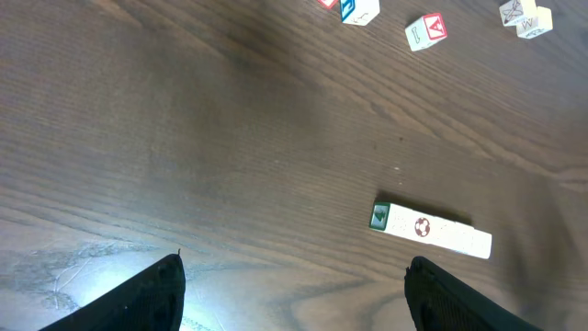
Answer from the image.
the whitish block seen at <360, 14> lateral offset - Right by 0.068m.
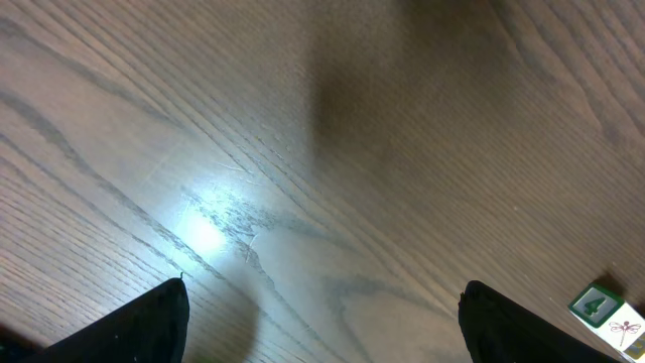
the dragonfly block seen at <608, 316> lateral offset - Right by 0.210m.
